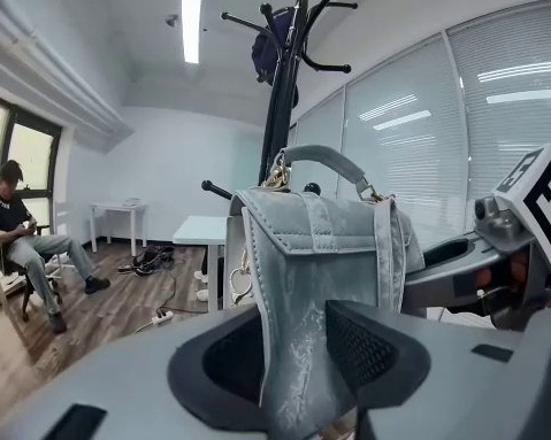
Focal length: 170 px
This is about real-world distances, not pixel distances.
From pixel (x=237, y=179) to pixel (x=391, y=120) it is 9.2 feet.
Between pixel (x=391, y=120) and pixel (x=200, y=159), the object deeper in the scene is pixel (x=200, y=159).
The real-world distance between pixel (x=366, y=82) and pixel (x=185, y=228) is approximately 6.1 feet.
